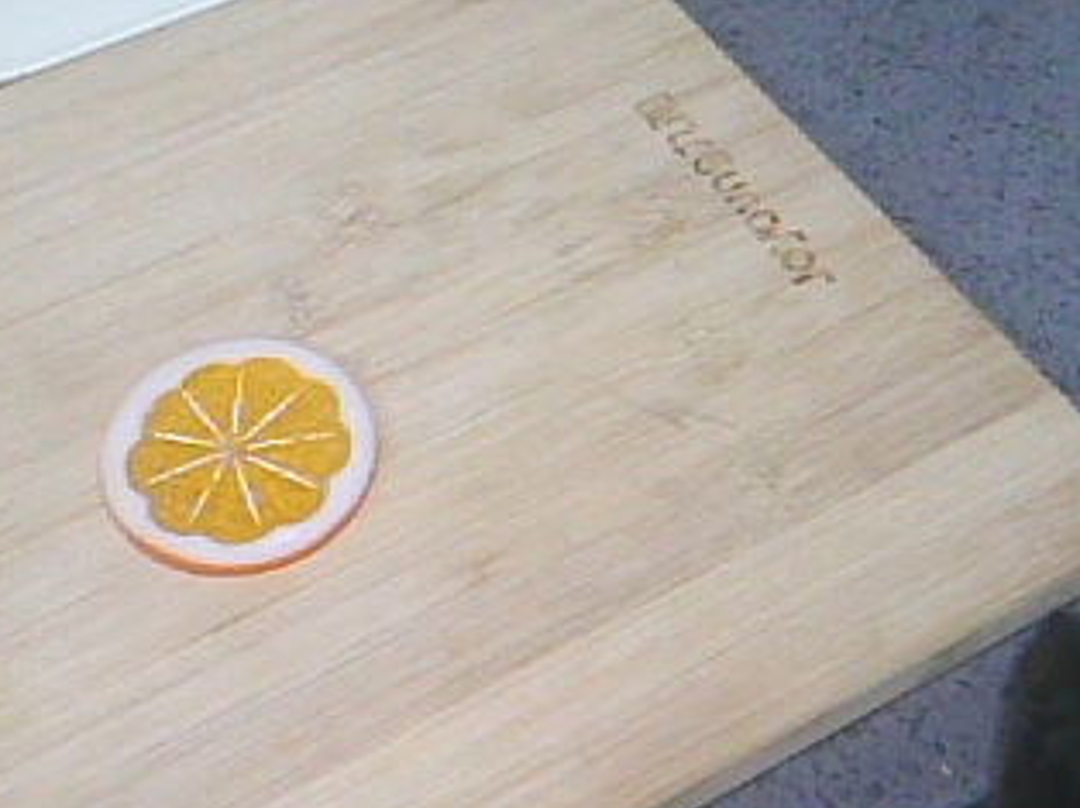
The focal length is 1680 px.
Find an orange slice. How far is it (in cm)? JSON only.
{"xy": [242, 445], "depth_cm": 35.1}
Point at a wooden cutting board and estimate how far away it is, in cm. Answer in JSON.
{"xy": [717, 472], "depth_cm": 34.8}
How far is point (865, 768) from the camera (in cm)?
31.8
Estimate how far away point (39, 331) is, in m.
0.374
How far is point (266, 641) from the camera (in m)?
0.328
